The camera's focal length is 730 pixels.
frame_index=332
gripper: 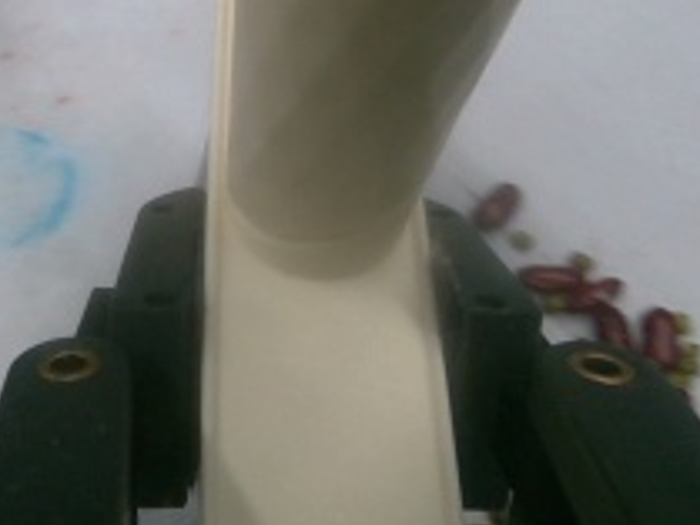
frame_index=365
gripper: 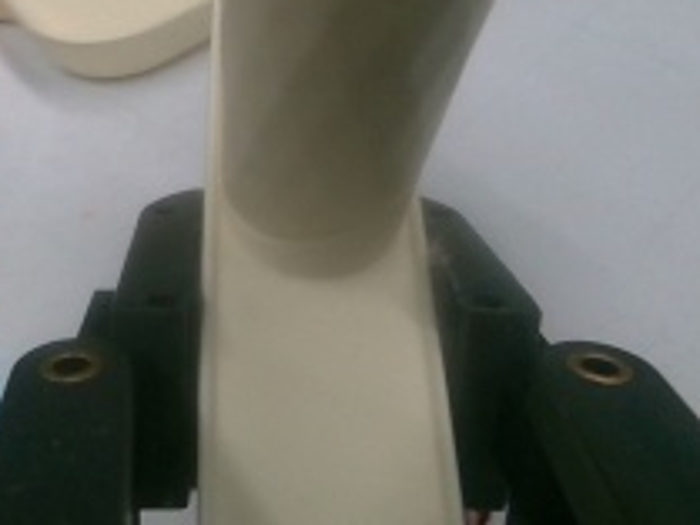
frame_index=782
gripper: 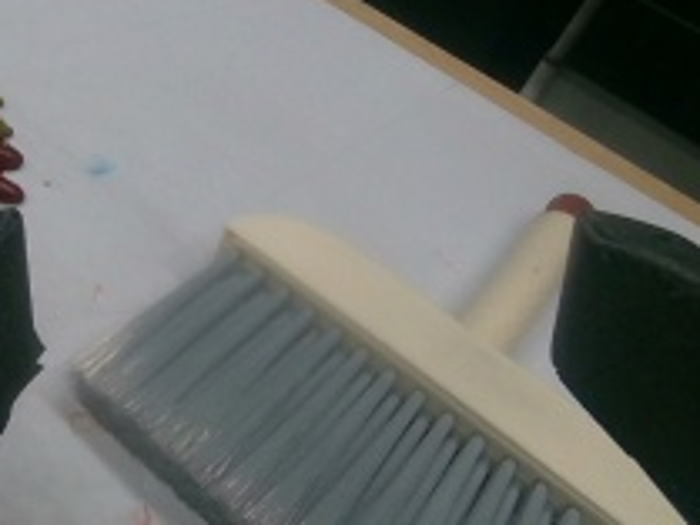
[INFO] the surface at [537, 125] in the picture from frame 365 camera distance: 22.8 cm
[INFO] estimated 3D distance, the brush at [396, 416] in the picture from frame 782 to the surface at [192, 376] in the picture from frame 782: 5.5 cm
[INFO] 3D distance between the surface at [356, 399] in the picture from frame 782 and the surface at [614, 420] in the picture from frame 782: 11.2 cm
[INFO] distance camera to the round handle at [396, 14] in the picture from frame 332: 6.4 cm
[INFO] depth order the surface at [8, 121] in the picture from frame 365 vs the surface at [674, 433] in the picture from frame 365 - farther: the surface at [8, 121] in the picture from frame 365
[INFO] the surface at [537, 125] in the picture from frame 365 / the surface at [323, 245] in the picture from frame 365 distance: 15.2 cm
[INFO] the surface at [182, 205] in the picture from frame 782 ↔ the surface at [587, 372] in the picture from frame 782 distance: 18.1 cm
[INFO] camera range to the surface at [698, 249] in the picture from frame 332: 18.7 cm
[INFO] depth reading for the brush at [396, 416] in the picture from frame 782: 19.9 cm
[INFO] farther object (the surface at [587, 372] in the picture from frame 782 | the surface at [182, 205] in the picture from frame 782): the surface at [182, 205] in the picture from frame 782
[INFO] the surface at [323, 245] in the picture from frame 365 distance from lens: 9.4 cm
